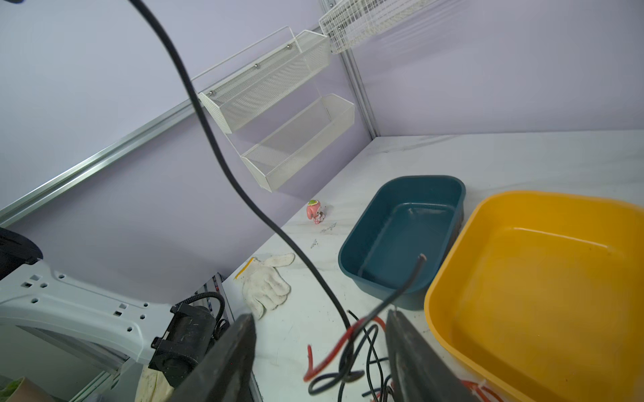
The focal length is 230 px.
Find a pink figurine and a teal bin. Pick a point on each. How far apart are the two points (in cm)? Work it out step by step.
Pink figurine: at (314, 208), depth: about 59.7 cm
Teal bin: at (410, 221), depth: about 46.3 cm
Gap across the image: about 20.0 cm
Depth gap = 59.7 - 46.3 = 13.4 cm
Straight-line distance = sqrt(gap across the image^2 + depth gap^2) = sqrt(20.0^2 + 13.4^2) = 24.1 cm
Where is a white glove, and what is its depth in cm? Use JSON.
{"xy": [265, 288], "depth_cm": 50.6}
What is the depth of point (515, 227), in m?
0.345
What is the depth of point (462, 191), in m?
0.373
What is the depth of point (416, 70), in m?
0.633
